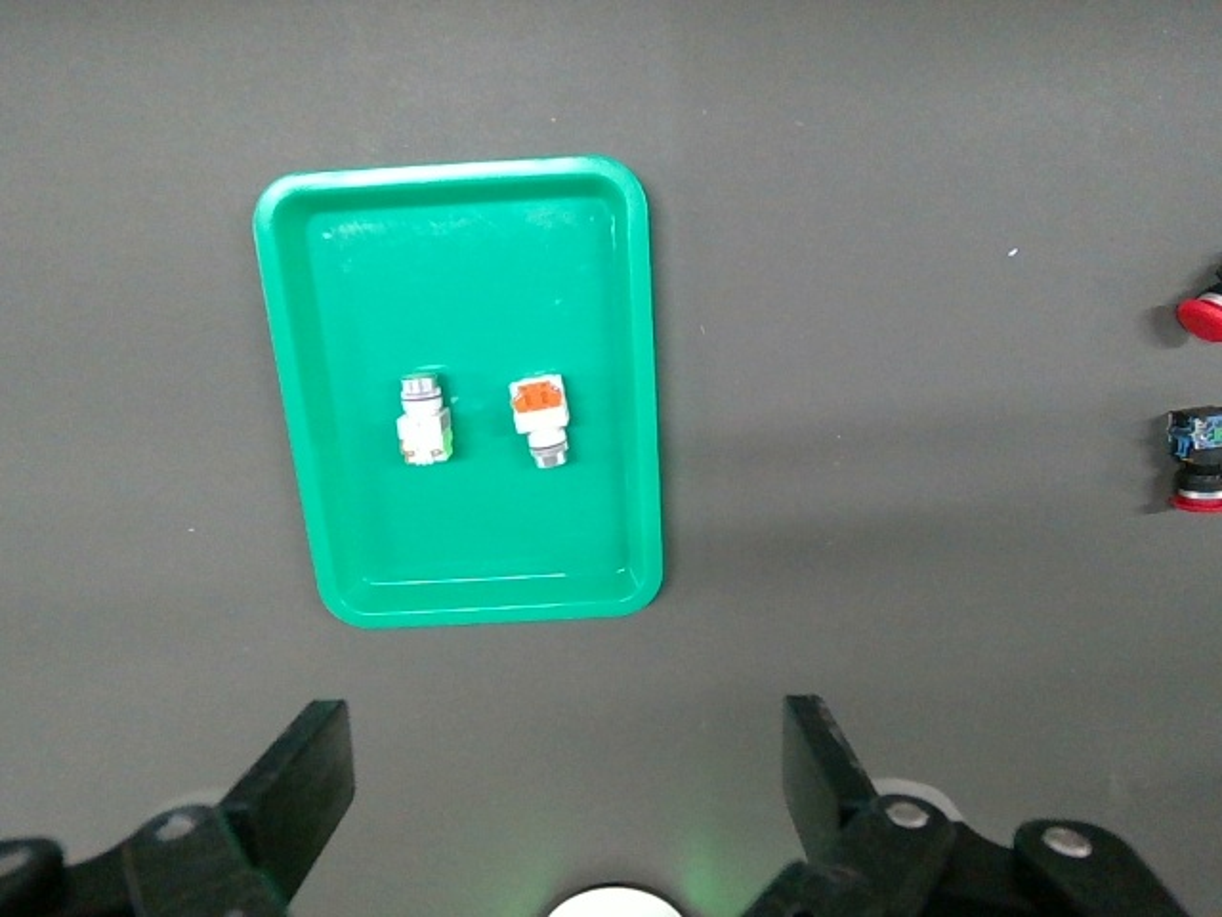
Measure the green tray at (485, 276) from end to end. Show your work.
Actual size ~ 33.1 cm
Endpoints: (447, 164), (474, 622)
Apparent size = sqrt((474 - 447)**2 + (622 - 164)**2) = 459 px
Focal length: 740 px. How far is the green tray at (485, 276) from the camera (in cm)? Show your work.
Depth = focal length * actual size / apparent size = 740 * 33.1 / 459 = 53.4 cm
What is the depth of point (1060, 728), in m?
0.633
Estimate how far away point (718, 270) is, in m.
0.526
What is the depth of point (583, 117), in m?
0.498
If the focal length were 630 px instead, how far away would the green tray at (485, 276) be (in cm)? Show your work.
Depth = focal length * actual size / apparent size = 630 * 33.1 / 459 = 45.4 cm
